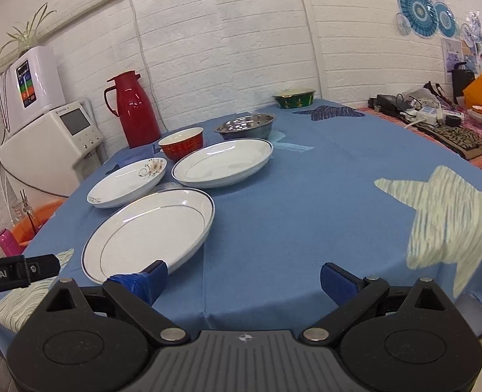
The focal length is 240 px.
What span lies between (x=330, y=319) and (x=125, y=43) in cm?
108.0

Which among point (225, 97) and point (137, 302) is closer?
point (137, 302)

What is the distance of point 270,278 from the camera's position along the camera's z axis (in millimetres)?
203

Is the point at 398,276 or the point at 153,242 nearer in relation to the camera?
the point at 398,276

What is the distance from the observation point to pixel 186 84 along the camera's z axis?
88.0cm

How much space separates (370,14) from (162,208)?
1165 mm

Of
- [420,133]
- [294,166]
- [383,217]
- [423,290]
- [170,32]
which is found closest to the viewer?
[423,290]

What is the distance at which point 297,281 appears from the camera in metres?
0.19

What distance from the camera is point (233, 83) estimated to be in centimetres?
89.7

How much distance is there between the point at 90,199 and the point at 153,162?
0.16 meters

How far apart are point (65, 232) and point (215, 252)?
336 millimetres

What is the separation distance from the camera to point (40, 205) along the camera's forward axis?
78.1 cm

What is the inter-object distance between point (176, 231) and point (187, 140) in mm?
265

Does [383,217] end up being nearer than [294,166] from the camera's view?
Yes

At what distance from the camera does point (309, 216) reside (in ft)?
0.87

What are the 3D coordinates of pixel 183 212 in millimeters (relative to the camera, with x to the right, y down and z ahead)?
(-76, 21, 317)

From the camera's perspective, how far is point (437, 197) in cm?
23.2

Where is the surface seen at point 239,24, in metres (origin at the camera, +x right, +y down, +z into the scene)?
(-0.013, -0.670, 0.784)

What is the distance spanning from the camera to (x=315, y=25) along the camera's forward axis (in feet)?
2.60

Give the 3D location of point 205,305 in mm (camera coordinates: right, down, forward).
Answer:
(-31, 93, 192)

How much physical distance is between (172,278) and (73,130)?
2.691 feet

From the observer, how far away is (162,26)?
755 mm

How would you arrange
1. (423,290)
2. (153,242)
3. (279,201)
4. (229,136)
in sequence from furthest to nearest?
(229,136) > (279,201) > (153,242) > (423,290)
